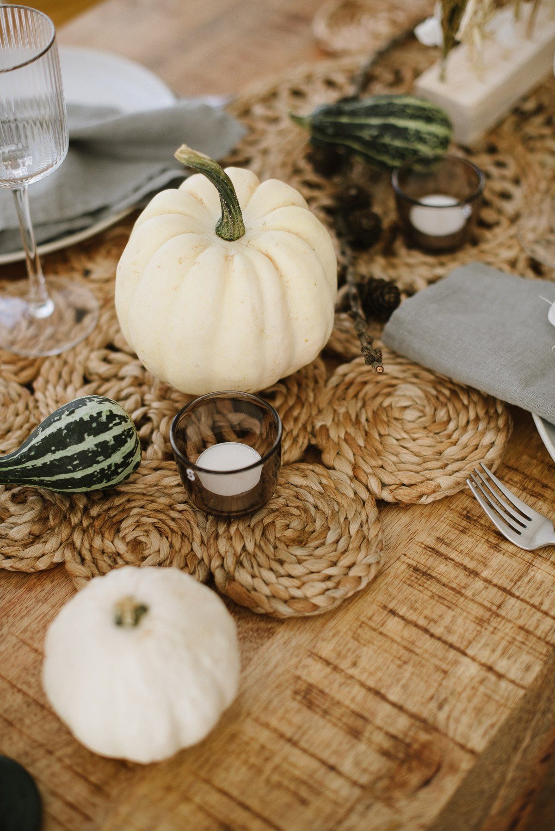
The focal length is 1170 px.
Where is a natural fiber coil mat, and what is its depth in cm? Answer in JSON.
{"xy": [408, 430], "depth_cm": 72.1}
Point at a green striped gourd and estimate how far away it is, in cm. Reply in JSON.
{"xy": [381, 129], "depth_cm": 85.6}
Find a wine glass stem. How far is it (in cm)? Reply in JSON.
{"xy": [32, 258], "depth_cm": 77.8}
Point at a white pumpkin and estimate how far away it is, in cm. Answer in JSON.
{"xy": [225, 280], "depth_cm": 67.0}
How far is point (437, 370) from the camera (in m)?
0.736
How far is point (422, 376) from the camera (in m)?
0.749
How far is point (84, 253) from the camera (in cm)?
85.5
